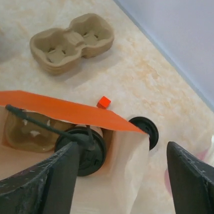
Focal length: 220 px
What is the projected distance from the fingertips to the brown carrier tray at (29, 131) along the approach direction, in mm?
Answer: It's 172 millimetres.
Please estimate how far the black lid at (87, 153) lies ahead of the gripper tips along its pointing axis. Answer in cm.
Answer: 10.3 centimetres.
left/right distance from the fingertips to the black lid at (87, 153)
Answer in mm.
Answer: From here, 65 millimetres left.
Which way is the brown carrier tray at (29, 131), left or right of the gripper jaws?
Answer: Left.
